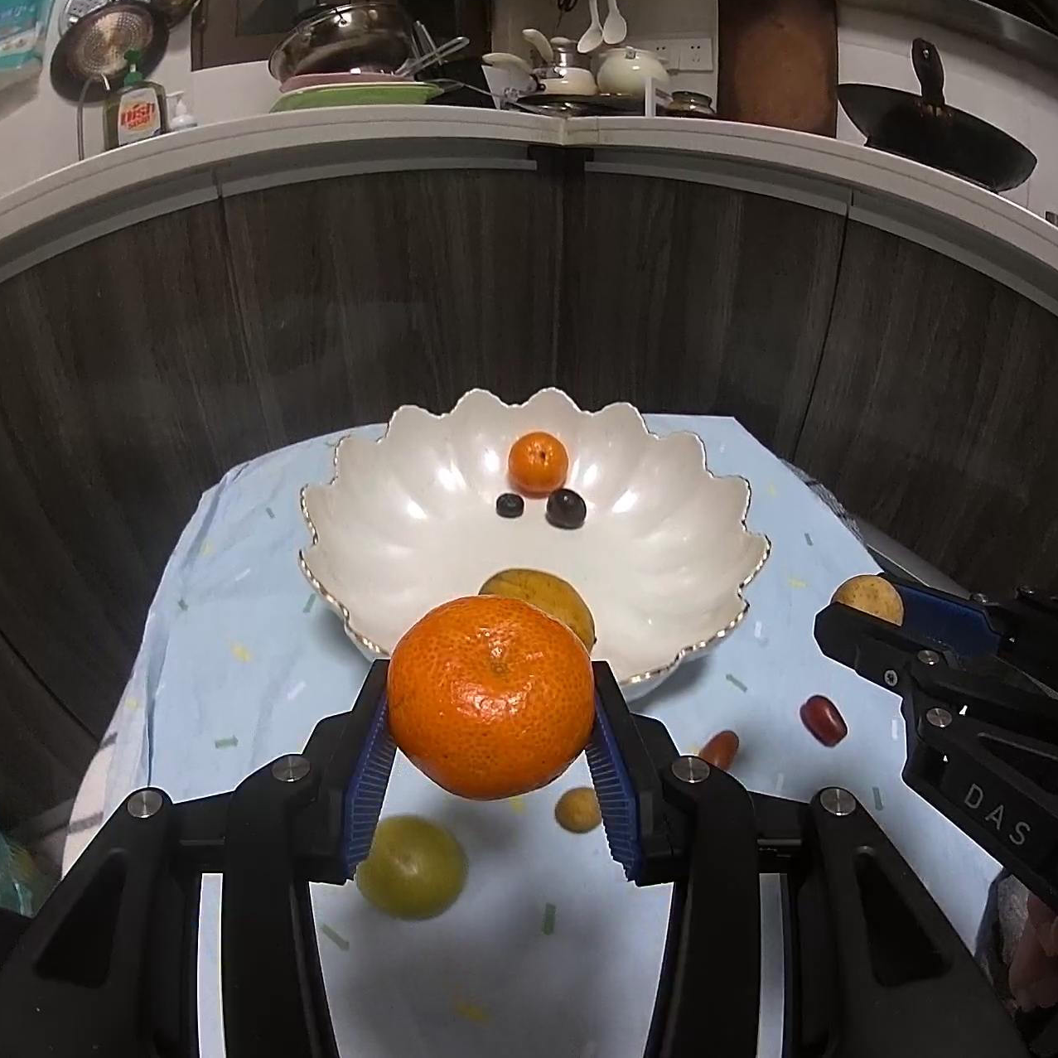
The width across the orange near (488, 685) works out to 1.6 inches.
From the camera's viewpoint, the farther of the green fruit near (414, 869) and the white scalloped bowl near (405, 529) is the white scalloped bowl.
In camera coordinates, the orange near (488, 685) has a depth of 3.6 inches.
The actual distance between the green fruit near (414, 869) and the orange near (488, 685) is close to 4.9 inches.
